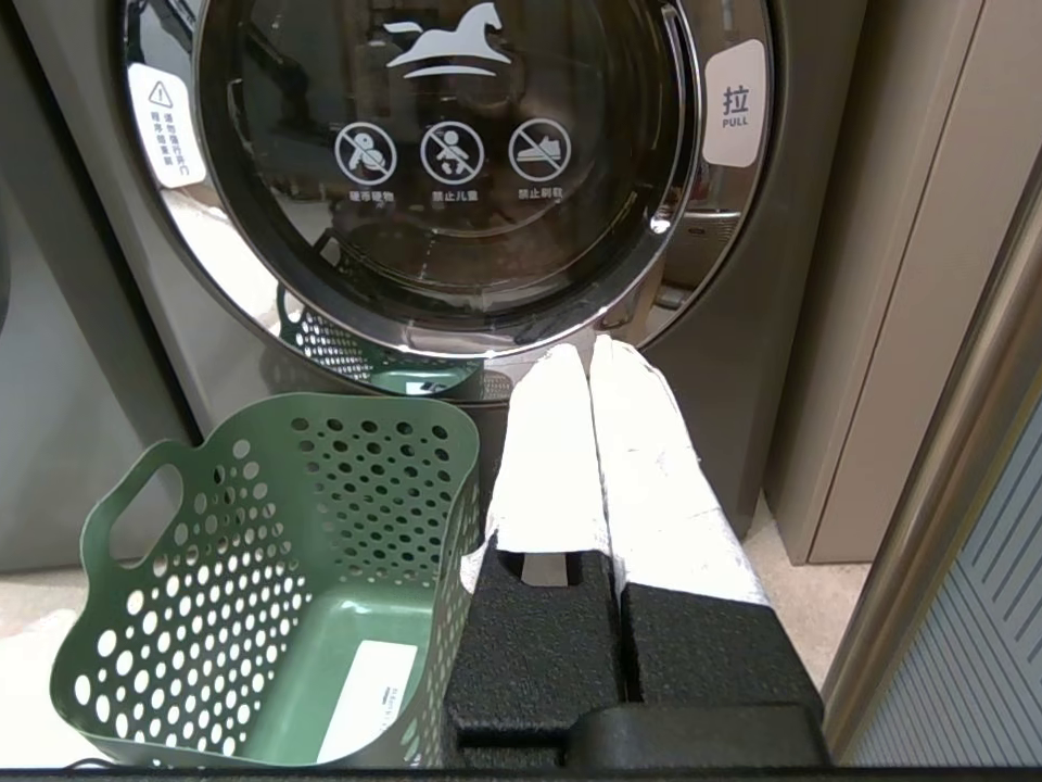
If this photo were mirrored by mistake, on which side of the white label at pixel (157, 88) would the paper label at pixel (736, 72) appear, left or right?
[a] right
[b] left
b

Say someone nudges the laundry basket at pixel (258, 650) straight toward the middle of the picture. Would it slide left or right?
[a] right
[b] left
a

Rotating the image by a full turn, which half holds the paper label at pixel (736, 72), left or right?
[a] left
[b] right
b

